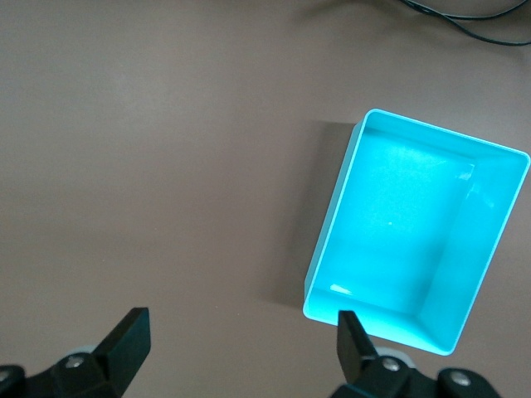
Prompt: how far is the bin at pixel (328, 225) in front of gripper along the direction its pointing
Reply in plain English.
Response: About 333 millimetres along the axis.

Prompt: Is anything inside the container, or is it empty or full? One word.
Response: Empty

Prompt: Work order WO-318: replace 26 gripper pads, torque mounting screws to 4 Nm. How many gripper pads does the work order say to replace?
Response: 26 gripper pads

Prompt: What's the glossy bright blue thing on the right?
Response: It's a rectangular plastic bin.

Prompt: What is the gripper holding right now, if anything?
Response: The gripper isn't holding anything.

